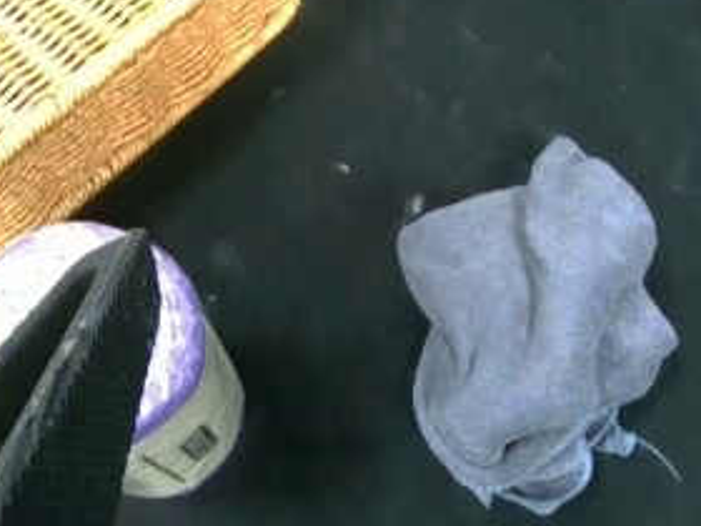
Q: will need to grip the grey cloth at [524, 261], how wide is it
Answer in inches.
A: ~3.7 inches
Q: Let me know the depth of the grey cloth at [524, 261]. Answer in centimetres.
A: ~28.8 centimetres
